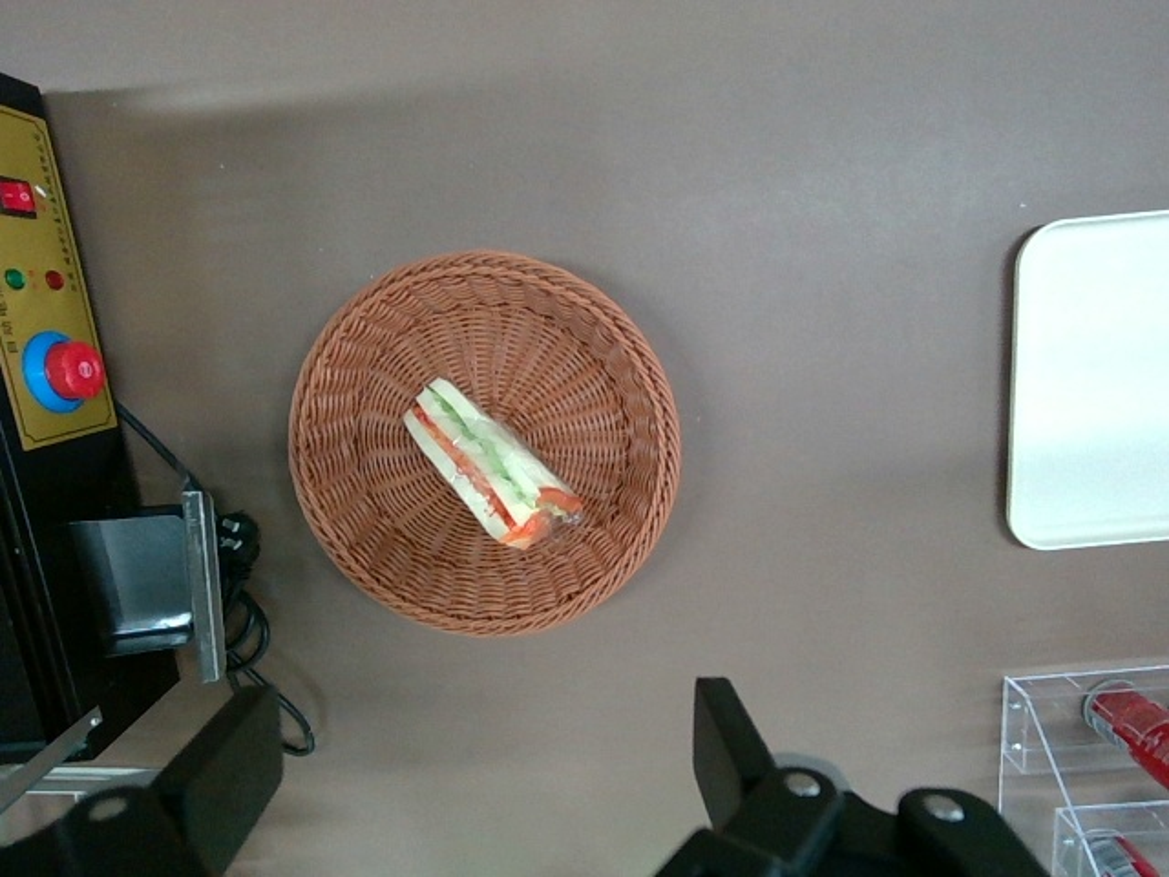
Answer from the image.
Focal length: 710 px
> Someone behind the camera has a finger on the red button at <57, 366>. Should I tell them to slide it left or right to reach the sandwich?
right
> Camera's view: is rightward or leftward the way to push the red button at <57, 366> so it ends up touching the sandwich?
rightward
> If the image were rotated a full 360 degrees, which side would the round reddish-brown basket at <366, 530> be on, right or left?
left
